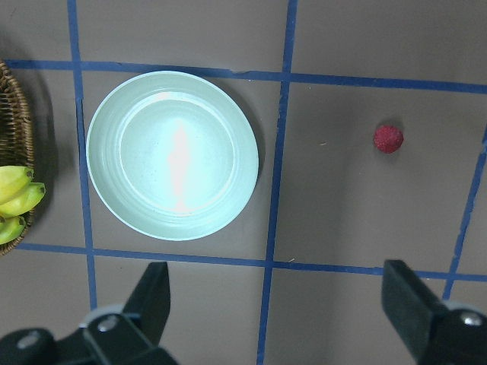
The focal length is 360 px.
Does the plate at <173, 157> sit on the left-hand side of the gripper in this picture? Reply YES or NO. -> YES
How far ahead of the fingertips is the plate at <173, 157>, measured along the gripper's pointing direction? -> Still 26.6 centimeters.
